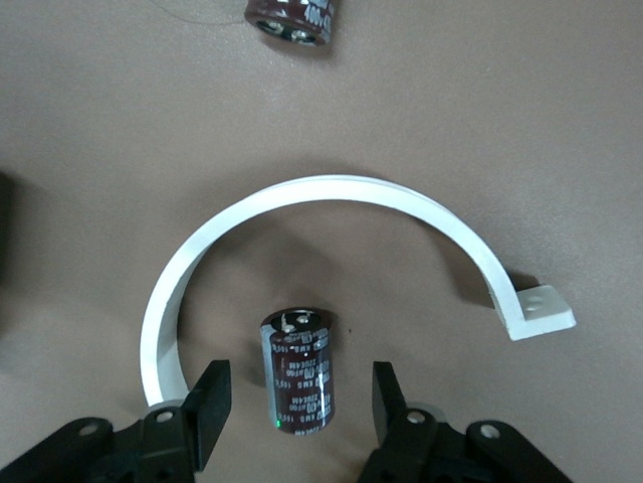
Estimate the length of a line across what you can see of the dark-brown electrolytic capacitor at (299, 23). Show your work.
Actual size ≈ 2.9 cm
Endpoints: (249, 23), (332, 23)
Size in pixels = 332 - 249 = 83 px
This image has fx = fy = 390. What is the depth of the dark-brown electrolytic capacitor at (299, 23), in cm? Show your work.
Depth = focal length · actual size / size in pixels = 390 · 2.9 / 83 = 13.6 cm
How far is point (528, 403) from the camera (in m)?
0.19
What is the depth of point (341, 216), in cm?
16.7
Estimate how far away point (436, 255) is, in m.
0.17
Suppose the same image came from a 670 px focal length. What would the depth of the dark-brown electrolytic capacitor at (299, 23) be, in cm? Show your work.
Depth = focal length · actual size / size in pixels = 670 · 2.9 / 83 = 23.4 cm
